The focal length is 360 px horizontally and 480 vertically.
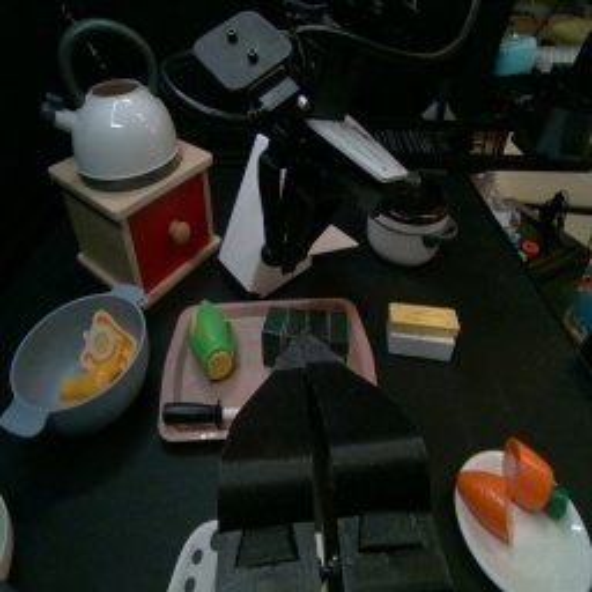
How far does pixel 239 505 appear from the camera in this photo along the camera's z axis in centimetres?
7.0

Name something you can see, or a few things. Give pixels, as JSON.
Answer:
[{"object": "kettle", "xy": [116, 128]}, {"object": "pink tray", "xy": [186, 371]}, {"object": "cleaver", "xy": [193, 415]}, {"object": "wooden box", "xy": [139, 232]}, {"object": "yellow block", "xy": [422, 331]}, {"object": "green vegetable", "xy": [213, 343]}]

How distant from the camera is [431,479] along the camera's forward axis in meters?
0.073

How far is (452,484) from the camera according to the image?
73 mm
